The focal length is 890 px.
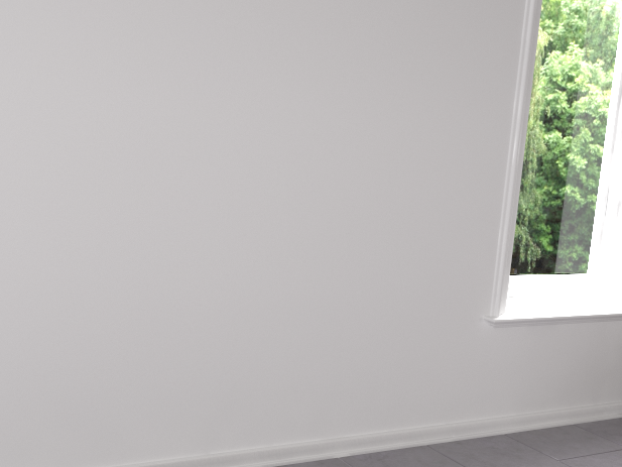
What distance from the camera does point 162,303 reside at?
7.02 feet

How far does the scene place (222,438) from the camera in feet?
7.46

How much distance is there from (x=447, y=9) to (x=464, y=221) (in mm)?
587

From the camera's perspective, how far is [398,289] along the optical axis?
2489 mm

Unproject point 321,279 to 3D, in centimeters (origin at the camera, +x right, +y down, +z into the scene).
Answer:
(3, 12, 236)

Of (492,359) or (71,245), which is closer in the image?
(71,245)

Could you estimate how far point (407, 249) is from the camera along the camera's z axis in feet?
8.15

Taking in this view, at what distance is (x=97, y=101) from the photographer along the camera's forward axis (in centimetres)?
200

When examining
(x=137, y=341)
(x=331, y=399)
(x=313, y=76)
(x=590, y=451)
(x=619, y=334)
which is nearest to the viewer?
(x=137, y=341)

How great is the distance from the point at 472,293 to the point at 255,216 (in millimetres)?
762

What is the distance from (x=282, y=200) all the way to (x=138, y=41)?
0.52 metres

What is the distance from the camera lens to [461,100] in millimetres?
2505

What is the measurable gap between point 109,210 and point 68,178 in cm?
12

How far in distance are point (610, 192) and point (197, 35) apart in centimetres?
177

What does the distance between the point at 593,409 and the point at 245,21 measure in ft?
5.73

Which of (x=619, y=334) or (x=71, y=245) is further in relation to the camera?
(x=619, y=334)

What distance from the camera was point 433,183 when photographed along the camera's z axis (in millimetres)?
2498

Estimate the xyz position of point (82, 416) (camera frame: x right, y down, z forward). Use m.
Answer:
(-0.53, 0.43, 2.08)

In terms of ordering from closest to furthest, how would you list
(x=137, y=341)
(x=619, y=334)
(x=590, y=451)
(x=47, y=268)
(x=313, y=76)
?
(x=47, y=268) < (x=137, y=341) < (x=313, y=76) < (x=590, y=451) < (x=619, y=334)

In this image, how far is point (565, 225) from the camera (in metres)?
3.16

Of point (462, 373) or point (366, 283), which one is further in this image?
point (462, 373)

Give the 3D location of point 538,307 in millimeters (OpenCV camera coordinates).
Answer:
(741, 240, 2891)

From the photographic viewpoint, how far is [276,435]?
2.35m
